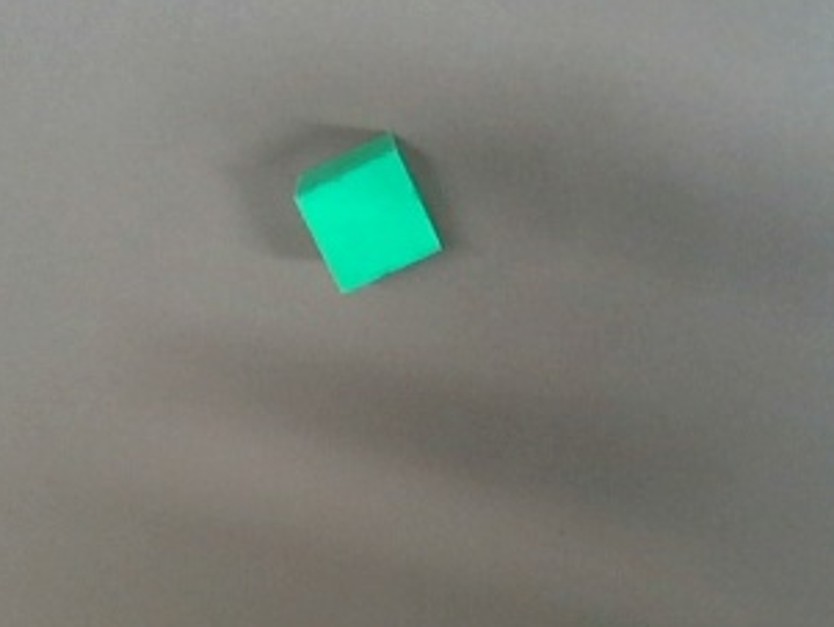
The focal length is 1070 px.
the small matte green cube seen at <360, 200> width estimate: 3.4 centimetres
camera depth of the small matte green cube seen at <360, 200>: 31.7 centimetres
